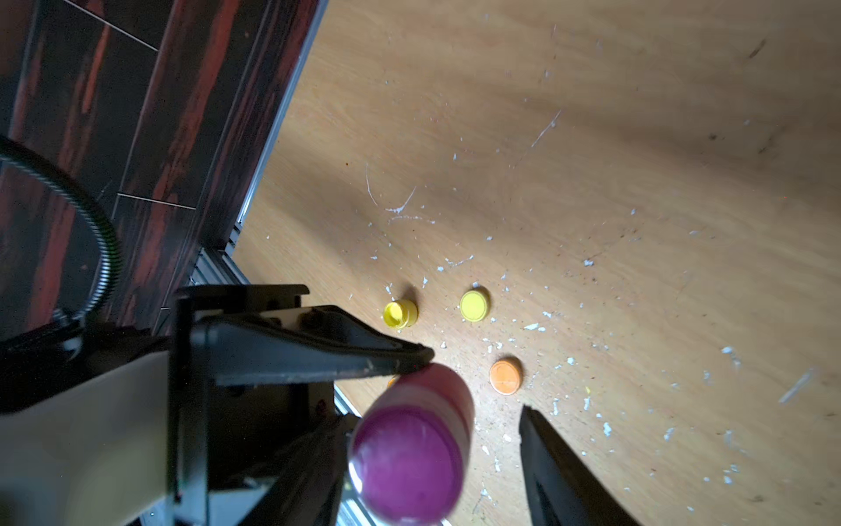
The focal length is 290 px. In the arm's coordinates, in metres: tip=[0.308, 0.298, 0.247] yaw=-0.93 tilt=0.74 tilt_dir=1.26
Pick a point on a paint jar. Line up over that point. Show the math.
Paint jar: at (410, 459)
Where the gripper would land: (427, 428)
Offset right in the picture ≈ 0.005 m, after correcting for the viewing angle (in raw pixels, the point is left of the landing spot)
Offset up in the picture ≈ 0.000 m
Picture right, in the arm's axes = (cos(yaw), sin(yaw)) = (cos(-0.93), sin(-0.93)) = (0.598, -0.802)
Picture up, in the arm's axes = (-sin(yaw), cos(yaw)) = (0.802, 0.598)
Move = offset right · picture right + offset up · picture up = 0.005 · (0.598, -0.802) + 0.000 · (0.802, 0.598) = (0.003, -0.004) m
New position = tip + move = (0.308, 0.298) + (0.003, -0.004) = (0.311, 0.294) m
Distance to move = √(0.003² + (-0.004)²) = 0.005 m
Already lined up (within 0.02 m)? 0.005 < 0.02, so yes
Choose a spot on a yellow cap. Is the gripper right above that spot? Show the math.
Yellow cap: at (474, 305)
Where the gripper would land: (427, 428)
Offset right in the picture ≈ -0.062 m, after correcting for the viewing angle (in raw pixels, the point is right of the landing spot)
Offset up in the picture ≈ 0.031 m
Picture right, in the arm's axes = (cos(yaw), sin(yaw)) = (cos(-0.93), sin(-0.93)) = (0.598, -0.802)
Picture up, in the arm's axes = (-sin(yaw), cos(yaw)) = (0.802, 0.598)
Move = offset right · picture right + offset up · picture up = -0.062 · (0.598, -0.802) + 0.031 · (0.802, 0.598) = (-0.012, 0.068) m
New position = tip + move = (0.308, 0.298) + (-0.012, 0.068) = (0.296, 0.366) m
Distance to move = √((-0.012)² + 0.068²) = 0.069 m
Lined up (within 0.02 m)? 0.069 ≥ 0.02, so no
